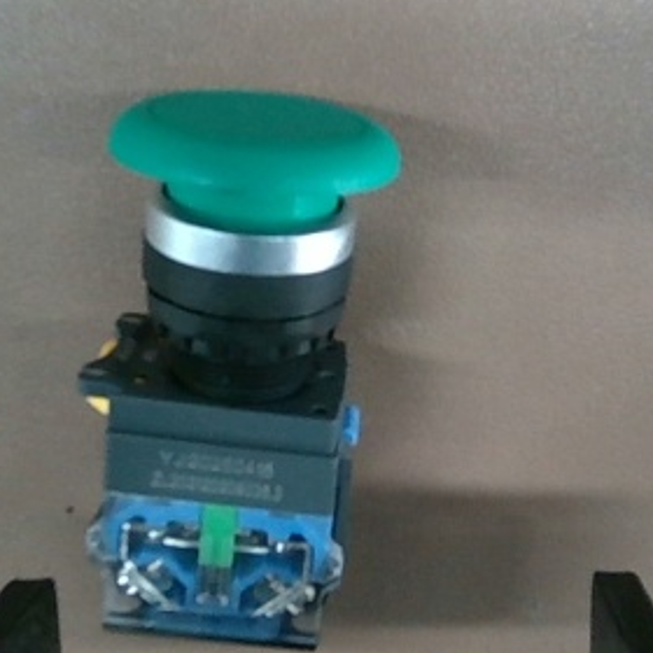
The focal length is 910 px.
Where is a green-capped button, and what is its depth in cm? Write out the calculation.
Position in the image: (248, 162)
Endpoints: (117, 162), (399, 162)
Apparent size = 399 - 117 = 282 px
Physical size ≈ 3.7 cm
Depth = focal length · physical size / apparent size = 910 · 3.7 / 282 = 11.9 cm
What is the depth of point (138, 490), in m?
0.13
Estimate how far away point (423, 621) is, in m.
0.17
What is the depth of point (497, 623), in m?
0.17
